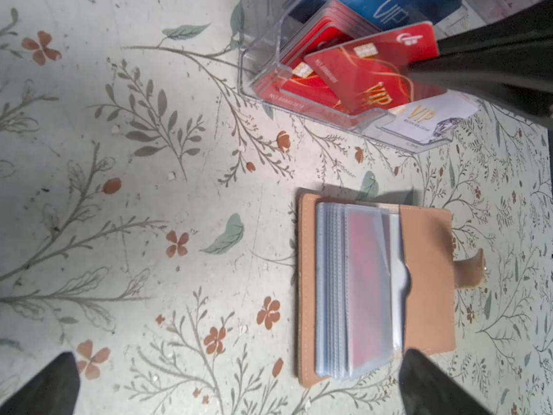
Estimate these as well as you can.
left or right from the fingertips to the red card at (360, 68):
right
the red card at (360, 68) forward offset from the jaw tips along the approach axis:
11.1 centimetres
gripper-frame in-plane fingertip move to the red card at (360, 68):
6.5 centimetres to the right, then 6.3 centimetres up
